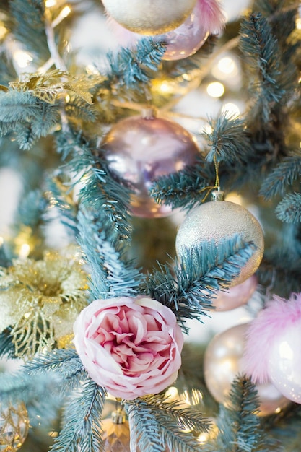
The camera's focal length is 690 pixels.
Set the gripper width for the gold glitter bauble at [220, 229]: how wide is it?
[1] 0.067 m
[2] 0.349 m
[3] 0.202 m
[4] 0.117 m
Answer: [1]
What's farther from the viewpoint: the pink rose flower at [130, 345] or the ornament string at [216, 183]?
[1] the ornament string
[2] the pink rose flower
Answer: [1]
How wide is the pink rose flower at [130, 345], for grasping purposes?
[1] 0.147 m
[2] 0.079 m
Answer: [2]
